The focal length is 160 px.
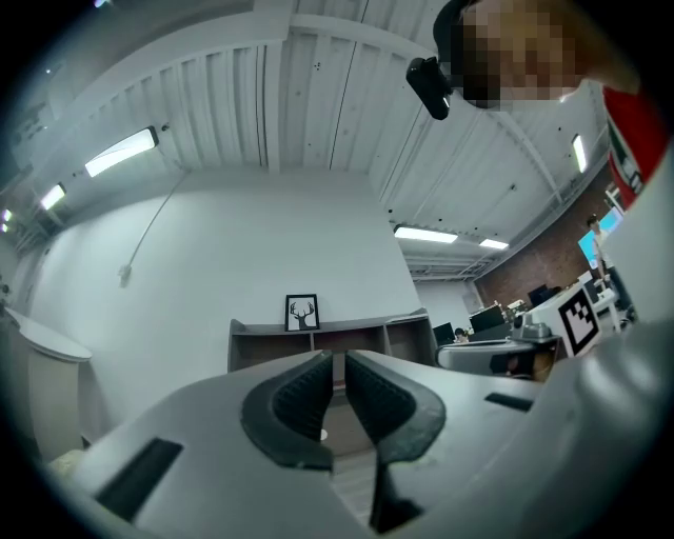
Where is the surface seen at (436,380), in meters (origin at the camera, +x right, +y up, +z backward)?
(0.045, -0.052, -0.057)

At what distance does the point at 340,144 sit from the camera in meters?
1.365

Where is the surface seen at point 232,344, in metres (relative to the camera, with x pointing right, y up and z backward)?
(-0.406, -0.290, -0.502)

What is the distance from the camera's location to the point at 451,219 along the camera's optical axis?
2.350 metres

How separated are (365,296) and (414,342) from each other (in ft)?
1.203

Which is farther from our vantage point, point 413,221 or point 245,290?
point 413,221

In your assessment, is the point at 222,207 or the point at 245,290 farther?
the point at 222,207

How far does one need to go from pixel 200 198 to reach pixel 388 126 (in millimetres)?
1857

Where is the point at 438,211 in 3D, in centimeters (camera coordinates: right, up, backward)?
(157.6, 91.4, -219.7)

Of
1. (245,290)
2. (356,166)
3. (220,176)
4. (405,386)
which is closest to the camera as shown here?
(405,386)

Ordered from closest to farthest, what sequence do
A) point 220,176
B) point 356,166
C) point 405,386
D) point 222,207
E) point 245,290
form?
1. point 405,386
2. point 245,290
3. point 222,207
4. point 220,176
5. point 356,166

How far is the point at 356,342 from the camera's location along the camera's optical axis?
70.9 centimetres

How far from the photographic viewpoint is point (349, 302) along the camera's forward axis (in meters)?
0.825

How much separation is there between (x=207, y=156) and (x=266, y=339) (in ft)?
6.353

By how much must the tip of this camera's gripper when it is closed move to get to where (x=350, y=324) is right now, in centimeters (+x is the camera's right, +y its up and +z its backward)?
(4.6, -22.4, -64.5)

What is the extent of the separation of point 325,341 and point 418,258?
3.075 metres

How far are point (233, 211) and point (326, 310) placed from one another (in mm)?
999

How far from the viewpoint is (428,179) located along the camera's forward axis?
1.736 metres

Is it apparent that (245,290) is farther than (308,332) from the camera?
Yes

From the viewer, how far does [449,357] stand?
0.143 metres

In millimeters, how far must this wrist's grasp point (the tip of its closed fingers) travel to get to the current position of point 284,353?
645

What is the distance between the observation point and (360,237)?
1097 mm

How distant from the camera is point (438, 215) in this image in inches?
89.17

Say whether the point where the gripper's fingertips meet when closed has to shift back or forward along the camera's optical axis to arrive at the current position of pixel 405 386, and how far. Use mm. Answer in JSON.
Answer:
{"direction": "back", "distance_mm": 52}

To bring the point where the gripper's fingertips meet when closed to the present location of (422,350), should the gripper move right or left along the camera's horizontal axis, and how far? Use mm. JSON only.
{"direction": "right", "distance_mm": 421}

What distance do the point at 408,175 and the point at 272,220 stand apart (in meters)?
1.676

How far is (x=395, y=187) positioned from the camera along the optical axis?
1842 millimetres
